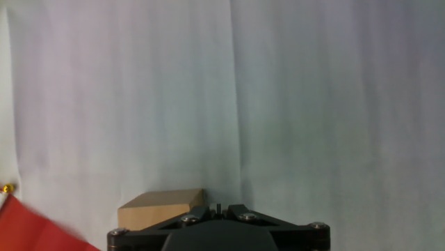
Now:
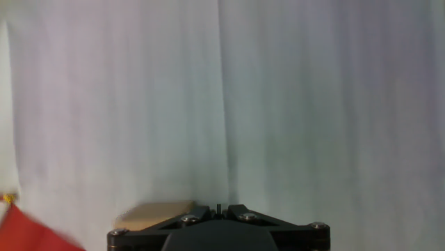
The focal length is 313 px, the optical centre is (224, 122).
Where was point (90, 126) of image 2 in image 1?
[93, 111]
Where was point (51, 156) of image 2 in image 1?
[53, 143]
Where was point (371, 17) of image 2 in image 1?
out of view
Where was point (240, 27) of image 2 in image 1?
out of view
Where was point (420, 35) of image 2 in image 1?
out of view
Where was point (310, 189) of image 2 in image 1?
[329, 176]
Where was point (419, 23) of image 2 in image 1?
out of view
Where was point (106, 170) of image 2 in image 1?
[110, 157]
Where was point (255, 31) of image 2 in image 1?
out of view
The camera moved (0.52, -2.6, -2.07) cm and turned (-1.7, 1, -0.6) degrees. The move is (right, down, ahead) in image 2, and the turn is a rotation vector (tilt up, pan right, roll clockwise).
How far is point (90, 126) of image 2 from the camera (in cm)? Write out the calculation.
Match in image 1: (93, 111)
Lens distortion: small
Corrected for the turn = (93, 111) rotated by (1.7, -1, 0.6) degrees = (86, 100)
Parallax in y = 100 - 126 = -26 px
Pixels from centre = 100 - 122 = -22 px
Depth = (focal length × move down - pixels from centre × move ahead) / parallax = (313 × (-2.6) - (-22) × (-2.07)) / (-26) = (-813.8 - 45.54) / (-26) = -859.34 / (-26) = 33.1 cm
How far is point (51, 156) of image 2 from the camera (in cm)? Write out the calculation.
Match in image 1: (53, 143)
Lens distortion: small
Corrected for the turn = (53, 143) rotated by (1.7, -1, 0.6) degrees = (46, 132)
Parallax in y = 132 - 156 = -24 px
Pixels from centre = 132 - 122 = 10 px
Depth = (focal length × move down - pixels from centre × move ahead) / parallax = (313 × (-2.6) - 10 × (-2.07)) / (-24) = (-813.8 - (-20.7)) / (-24) = -793.1 / (-24) = 33.0 cm
